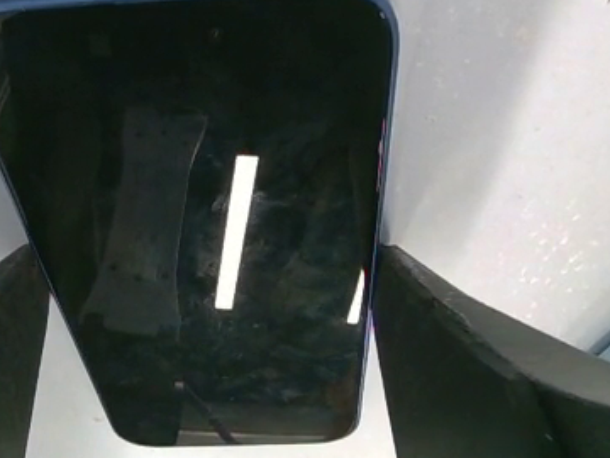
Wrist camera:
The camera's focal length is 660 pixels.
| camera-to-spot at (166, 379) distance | 16.9 centimetres |
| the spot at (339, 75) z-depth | 10.9 centimetres |
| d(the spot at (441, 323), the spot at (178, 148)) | 5.3 centimetres |
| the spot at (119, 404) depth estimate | 17.7 centimetres |
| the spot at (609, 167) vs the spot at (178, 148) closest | the spot at (178, 148) |
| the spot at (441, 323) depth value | 10.9 centimetres |
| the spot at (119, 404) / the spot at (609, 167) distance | 13.1 centimetres |
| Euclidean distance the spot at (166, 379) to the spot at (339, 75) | 9.7 centimetres |
